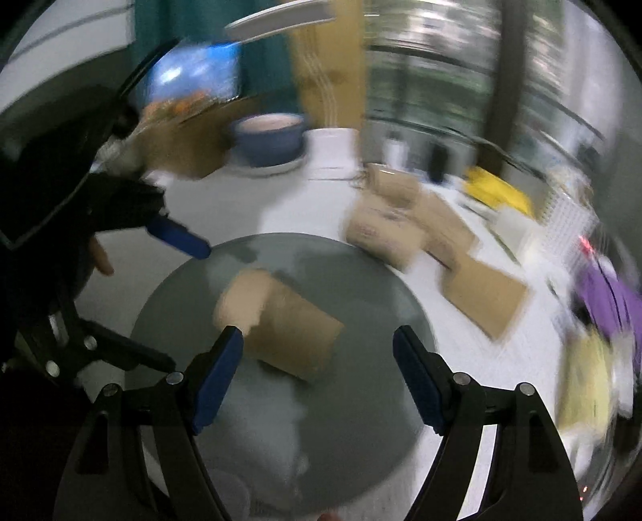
(1) Can you tell how far the cup at <281, 321> is from the camera (inches)? Reply in plain English.
Solution: From the look of it, the cup at <281, 321> is 6 inches from the camera.
(2) Give me the range from the camera to the disc at <353, 421>. (Unit: inches) Reply in plain English.
Solution: In camera coordinates, the disc at <353, 421> has a depth of 6 inches.
(3) distance camera point <251, 314>
(Unit: inches) Reply in plain English.
Solution: The distance between the lens and point <251, 314> is 6 inches.
(4) Which has more distance from the camera: point <204, 421> or point <353, 305>? Reply in plain English.
Solution: Ranking point <353, 305> and point <204, 421> by depth, the farther comes out as point <353, 305>.
(5) Find the depth of point <523, 214>. (Unit: inches) Reply in plain English.
Solution: Relative to the camera, point <523, 214> sits at a depth of 11 inches.
(6) what is distance between the disc at <353, 421> and the cup at <281, 321>
(Unit: inches) Reply in plain English.
Solution: Taking depth into account, the disc at <353, 421> and the cup at <281, 321> are 4 inches apart.
(7) From where this photo was taken, how far away is point <171, 95> (inches)? Reply in plain English.
Solution: The camera is separated from point <171, 95> by 15 inches.
(8) Which has the larger distance to the camera, point <514, 144> or point <248, 322>? Reply in plain English.
Solution: Of point <514, 144> and point <248, 322>, the one farther from the camera is point <514, 144>.
